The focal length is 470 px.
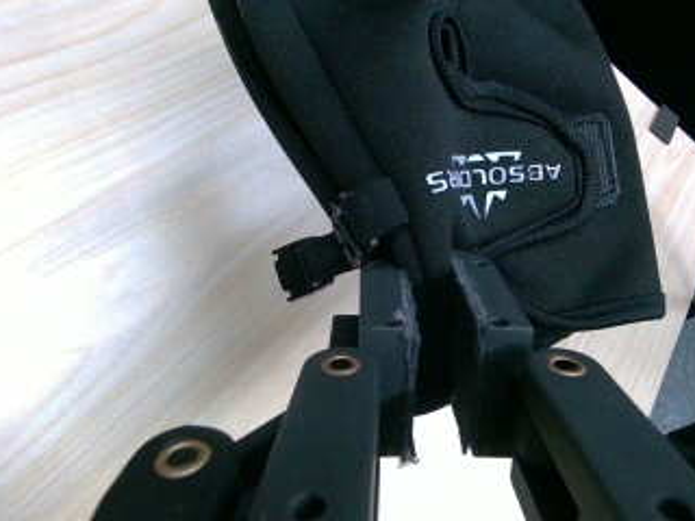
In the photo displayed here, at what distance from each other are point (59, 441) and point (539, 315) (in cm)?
17.4

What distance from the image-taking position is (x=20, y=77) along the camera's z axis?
9.15 inches

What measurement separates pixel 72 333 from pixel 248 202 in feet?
0.312

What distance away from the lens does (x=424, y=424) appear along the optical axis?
0.223 metres

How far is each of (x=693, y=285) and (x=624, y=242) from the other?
0.895 ft

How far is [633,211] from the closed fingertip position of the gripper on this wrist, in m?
0.060

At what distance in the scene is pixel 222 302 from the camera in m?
0.217

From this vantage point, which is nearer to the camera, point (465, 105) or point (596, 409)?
point (596, 409)

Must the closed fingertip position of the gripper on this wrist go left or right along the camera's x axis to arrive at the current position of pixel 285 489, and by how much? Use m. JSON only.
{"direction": "left", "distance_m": 0.024}

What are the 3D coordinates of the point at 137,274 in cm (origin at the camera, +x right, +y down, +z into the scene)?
(-9.0, 0.6, 21.2)

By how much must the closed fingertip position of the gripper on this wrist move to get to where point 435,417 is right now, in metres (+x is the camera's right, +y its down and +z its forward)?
(0.025, 0.069, 0.113)

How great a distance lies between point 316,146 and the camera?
9.4cm

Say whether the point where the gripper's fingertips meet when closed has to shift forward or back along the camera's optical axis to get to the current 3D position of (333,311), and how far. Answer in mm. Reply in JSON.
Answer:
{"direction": "forward", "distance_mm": 119}

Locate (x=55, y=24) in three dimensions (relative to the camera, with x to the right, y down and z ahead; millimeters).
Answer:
(-148, -120, 250)

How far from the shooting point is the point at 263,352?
0.214 metres

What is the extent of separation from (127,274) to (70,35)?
135mm

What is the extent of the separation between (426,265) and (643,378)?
25.4 centimetres

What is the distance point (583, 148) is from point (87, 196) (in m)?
0.204

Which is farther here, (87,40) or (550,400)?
(87,40)

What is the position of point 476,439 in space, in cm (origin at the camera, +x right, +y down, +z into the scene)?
(2.1, 2.9, 7.5)

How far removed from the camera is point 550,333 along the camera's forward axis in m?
0.115

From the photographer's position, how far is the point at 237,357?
0.210 m

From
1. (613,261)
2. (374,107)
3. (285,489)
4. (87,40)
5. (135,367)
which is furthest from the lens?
(87,40)

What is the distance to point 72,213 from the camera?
214mm

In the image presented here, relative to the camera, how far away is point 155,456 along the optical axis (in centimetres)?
5.6

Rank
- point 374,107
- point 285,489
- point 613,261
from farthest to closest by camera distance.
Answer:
point 613,261
point 374,107
point 285,489

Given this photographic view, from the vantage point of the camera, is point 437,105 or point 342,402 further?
point 437,105
